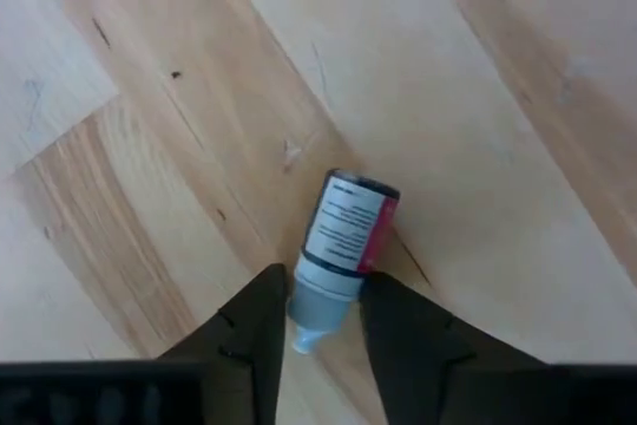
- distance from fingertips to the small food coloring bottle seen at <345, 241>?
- Around 2.5cm to the small food coloring bottle seen at <345, 241>.
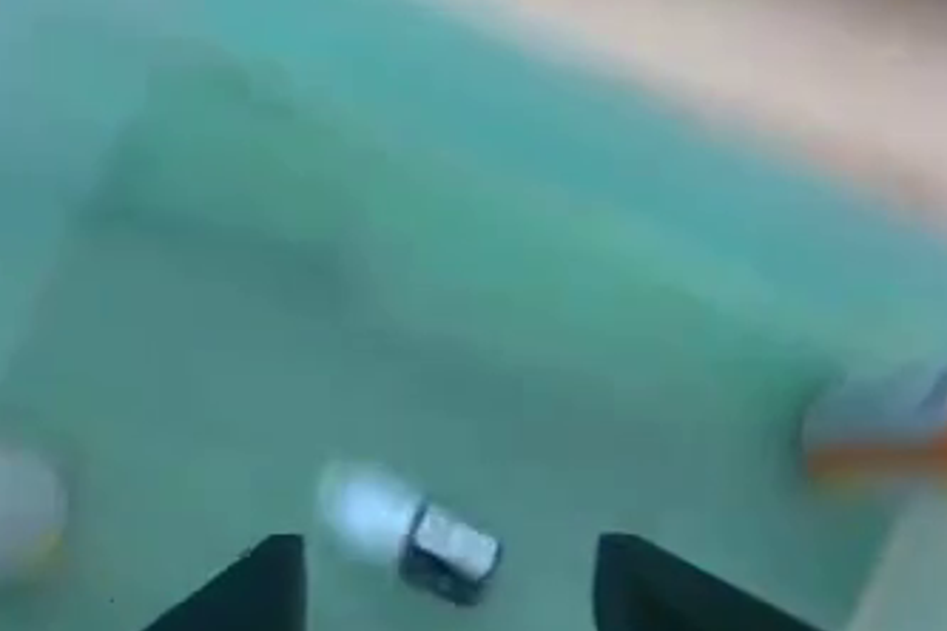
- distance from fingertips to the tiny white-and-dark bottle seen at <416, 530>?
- Around 13.8cm to the tiny white-and-dark bottle seen at <416, 530>.
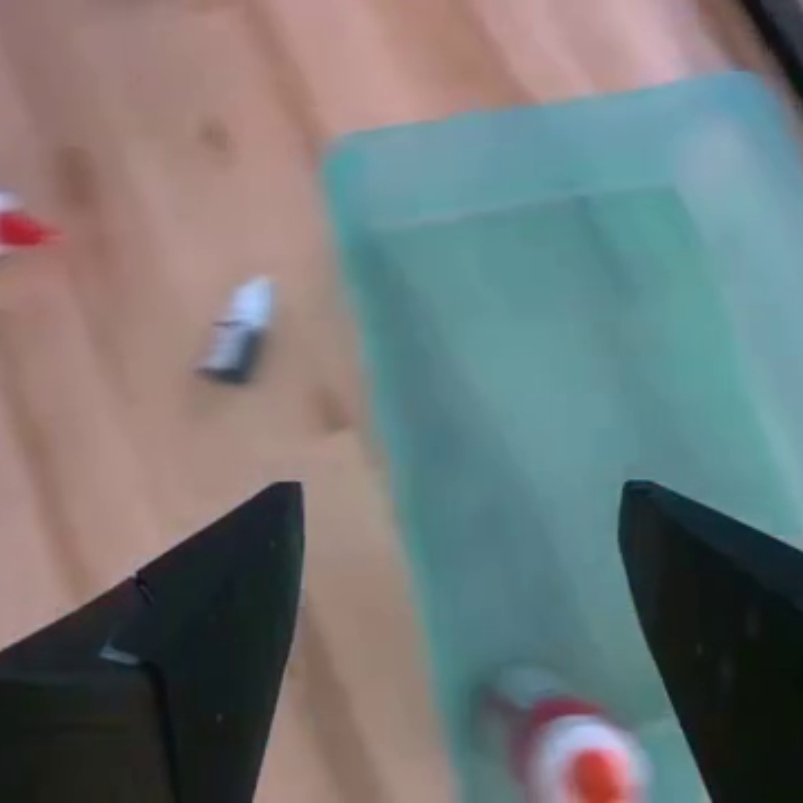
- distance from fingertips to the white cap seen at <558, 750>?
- Around 12.0cm to the white cap seen at <558, 750>.
